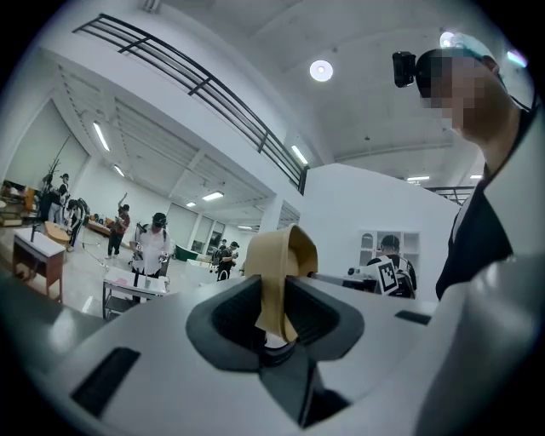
Can you estimate how far the spot at pixel (351, 215) is from the spot at pixel (173, 125) (feet)? Digits only.

10

So how far is the spot at pixel (207, 139) from the spot at pixel (209, 168) (feet)? Digits only.

4

Find the real distance, not the image one, between the spot at pixel (345, 111) and the spot at pixel (282, 191). Answer in feet. Digits only.

12

